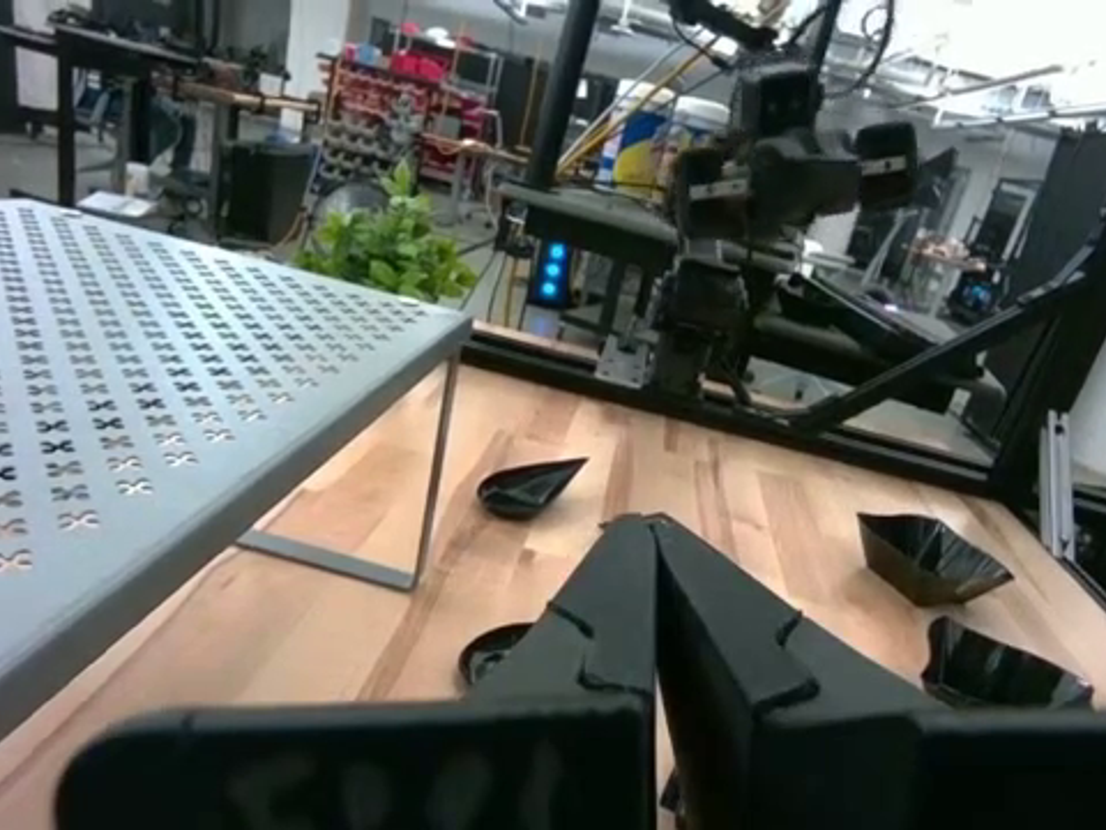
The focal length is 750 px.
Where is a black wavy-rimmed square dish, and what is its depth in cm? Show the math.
Location: (936, 568)
Endpoints: (858, 515), (976, 595)
Size in the image = sqrt((976 - 858)^2 + (595 - 515)^2) = 143 px
Actual size ≈ 9.8 cm
Distance = focal length * actual size / size in the image = 750 * 9.8 / 143 = 51.4 cm
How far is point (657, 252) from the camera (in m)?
1.08
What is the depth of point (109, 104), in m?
3.46
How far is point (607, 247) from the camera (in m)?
1.10
